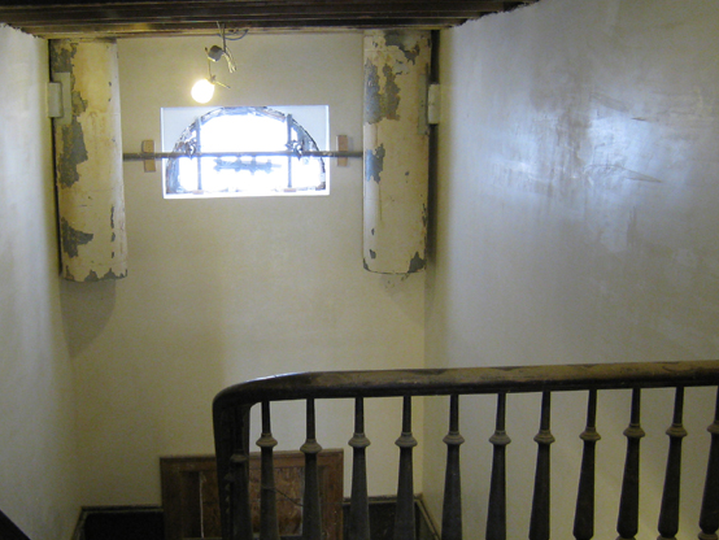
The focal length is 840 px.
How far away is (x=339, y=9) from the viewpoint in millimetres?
3555

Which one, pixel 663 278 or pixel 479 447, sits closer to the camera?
pixel 663 278

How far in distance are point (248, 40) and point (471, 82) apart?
4.86 ft

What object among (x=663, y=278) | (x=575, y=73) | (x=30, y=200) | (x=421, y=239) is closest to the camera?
(x=663, y=278)

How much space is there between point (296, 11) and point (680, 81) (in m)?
1.72

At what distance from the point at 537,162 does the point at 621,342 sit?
978mm

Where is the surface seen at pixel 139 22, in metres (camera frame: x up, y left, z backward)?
(1.14, 1.01, -3.80)

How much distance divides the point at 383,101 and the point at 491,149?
1.00 meters

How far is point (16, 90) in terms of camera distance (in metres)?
4.00

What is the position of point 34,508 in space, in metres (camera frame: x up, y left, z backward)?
(-1.24, 1.69, -4.19)

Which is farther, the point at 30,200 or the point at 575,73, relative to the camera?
the point at 30,200

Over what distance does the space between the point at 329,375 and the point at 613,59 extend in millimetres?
1726

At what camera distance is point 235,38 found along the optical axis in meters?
5.03

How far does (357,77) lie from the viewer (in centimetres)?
529

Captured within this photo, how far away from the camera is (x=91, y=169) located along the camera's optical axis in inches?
184

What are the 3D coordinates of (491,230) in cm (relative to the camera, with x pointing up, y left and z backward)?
(19, -65, -422)

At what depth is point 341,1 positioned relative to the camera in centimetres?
333

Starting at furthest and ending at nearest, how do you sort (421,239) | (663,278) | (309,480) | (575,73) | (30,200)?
1. (421,239)
2. (30,200)
3. (575,73)
4. (663,278)
5. (309,480)

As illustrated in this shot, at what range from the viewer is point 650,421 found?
2.68m

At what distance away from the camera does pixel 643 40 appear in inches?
106

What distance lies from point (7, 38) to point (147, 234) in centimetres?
167

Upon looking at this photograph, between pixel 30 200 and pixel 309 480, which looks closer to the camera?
pixel 309 480

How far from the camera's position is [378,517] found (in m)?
5.72
